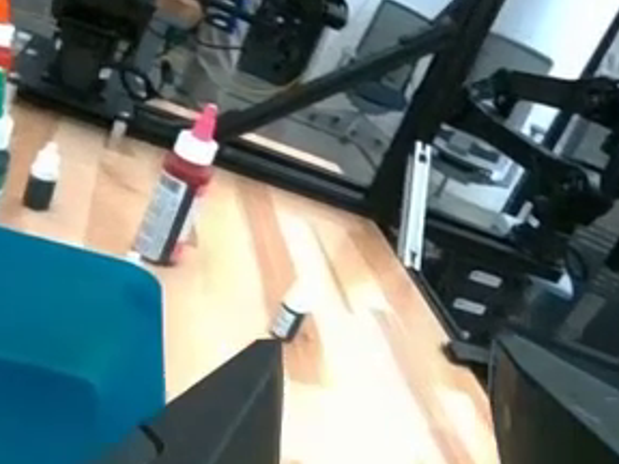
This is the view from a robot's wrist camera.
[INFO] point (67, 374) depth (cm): 36.2
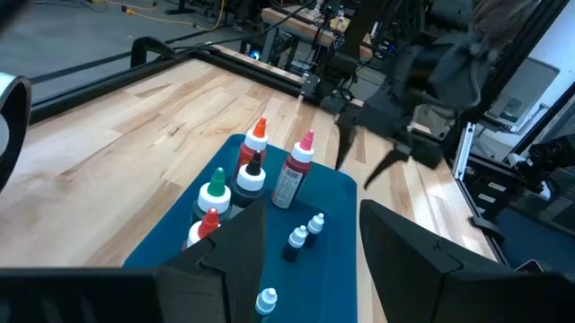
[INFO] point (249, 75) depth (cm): 78.1
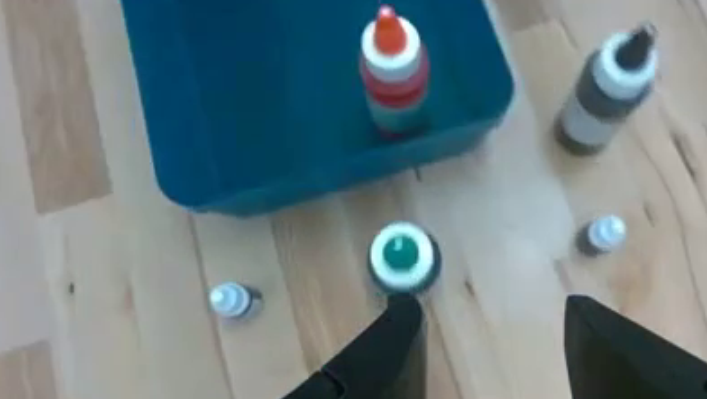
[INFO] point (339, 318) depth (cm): 34.2
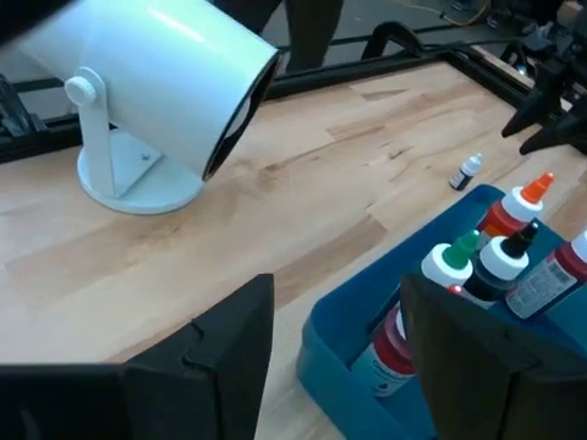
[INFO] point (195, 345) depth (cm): 6.6
